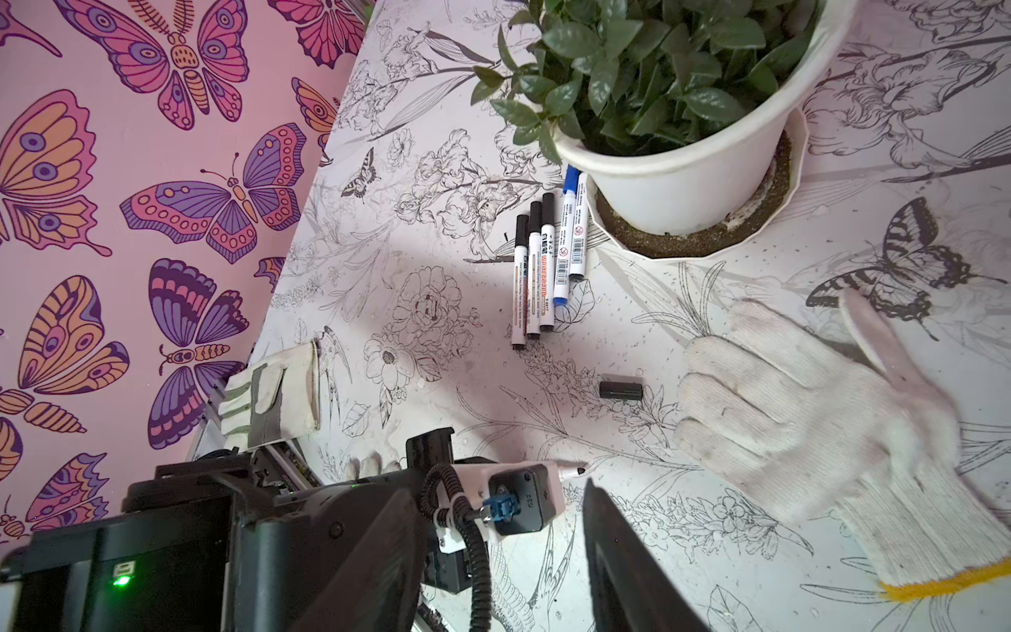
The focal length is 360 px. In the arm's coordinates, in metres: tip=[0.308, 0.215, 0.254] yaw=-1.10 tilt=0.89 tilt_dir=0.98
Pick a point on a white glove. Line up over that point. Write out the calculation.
White glove: pixel (816, 433)
Going straight down, the gripper lands at: (642, 447)
Gap right in the picture ≈ 0.109 m
Gap up in the picture ≈ 0.013 m
Picture right, in the arm's axes = (cos(yaw), sin(yaw)) = (cos(-1.10), sin(-1.10)) = (0.454, -0.891)
Picture up, in the arm's axes = (-sin(yaw), cos(yaw)) = (0.891, 0.454)
Move = gap right · picture right + gap up · picture up = 0.109 · (0.454, -0.891) + 0.013 · (0.891, 0.454) = (0.061, -0.091) m
Goal = tip + move = (0.308, 0.215) + (0.061, -0.091) = (0.369, 0.124) m
Distance to move = √(0.061² + (-0.091)²) = 0.110 m
Lined up to begin with (within 0.02 m)? 0.110 ≥ 0.02, so no
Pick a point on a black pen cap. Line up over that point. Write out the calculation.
Black pen cap: pixel (535, 205)
Going straight down, the gripper lands at: (642, 447)
Gap right in the picture ≈ -0.080 m
Gap up in the picture ≈ 0.226 m
Picture right, in the arm's axes = (cos(yaw), sin(yaw)) = (cos(-1.10), sin(-1.10)) = (0.454, -0.891)
Picture up, in the arm's axes = (-sin(yaw), cos(yaw)) = (0.891, 0.454)
Move = gap right · picture right + gap up · picture up = -0.080 · (0.454, -0.891) + 0.226 · (0.891, 0.454) = (0.165, 0.174) m
Goal = tip + move = (0.308, 0.215) + (0.165, 0.174) = (0.473, 0.389) m
Distance to move = √(0.165² + 0.174²) = 0.240 m
Lined up to begin with (within 0.02 m)? 0.240 ≥ 0.02, so no
